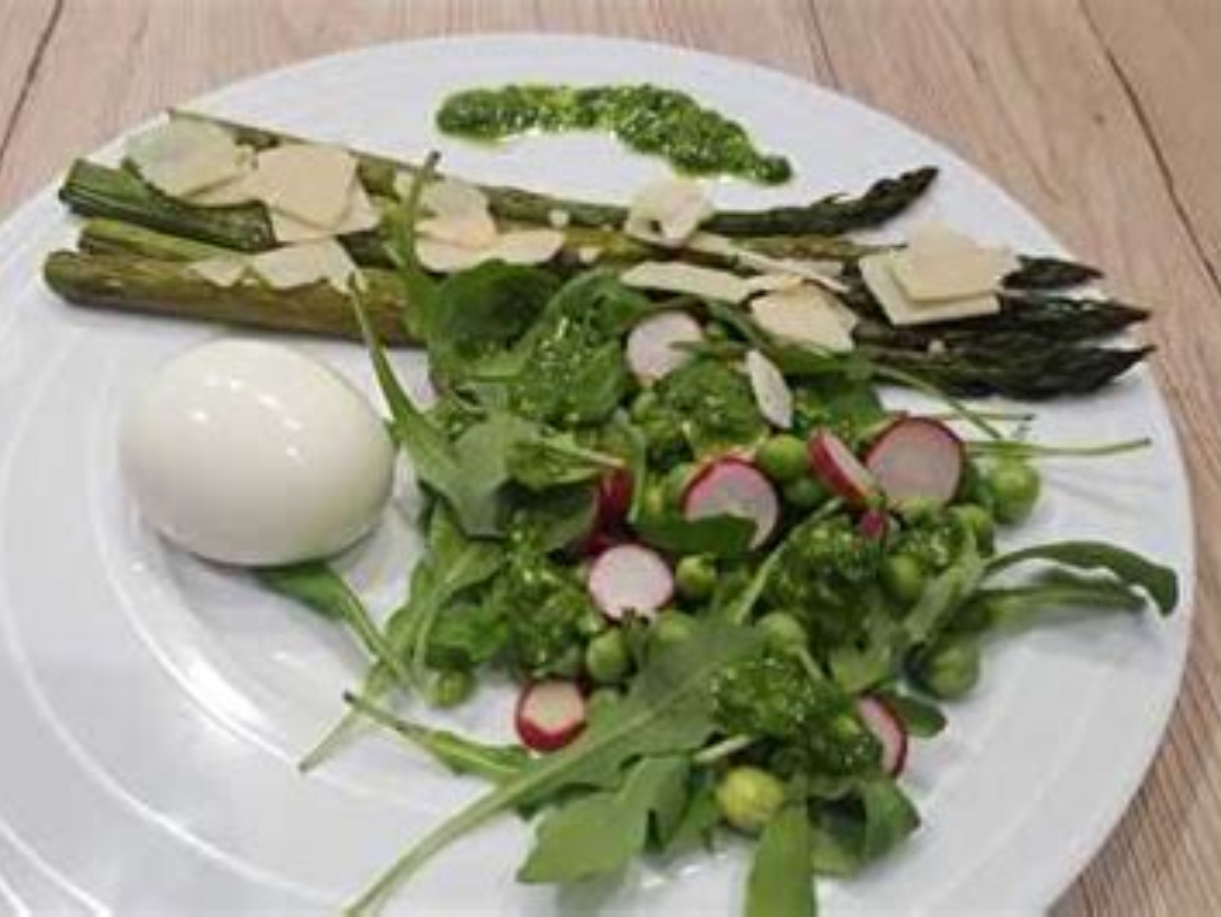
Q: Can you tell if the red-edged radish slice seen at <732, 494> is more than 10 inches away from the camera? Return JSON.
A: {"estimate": true}
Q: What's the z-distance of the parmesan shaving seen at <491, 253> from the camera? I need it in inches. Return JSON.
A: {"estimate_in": 20.2}
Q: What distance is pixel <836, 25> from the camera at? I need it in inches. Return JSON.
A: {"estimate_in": 24.8}
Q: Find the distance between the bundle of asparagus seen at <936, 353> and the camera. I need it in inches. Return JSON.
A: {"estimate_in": 19.8}
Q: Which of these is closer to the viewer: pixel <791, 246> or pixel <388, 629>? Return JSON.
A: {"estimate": "pixel <388, 629>"}
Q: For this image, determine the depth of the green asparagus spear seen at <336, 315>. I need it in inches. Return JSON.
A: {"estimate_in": 19.9}
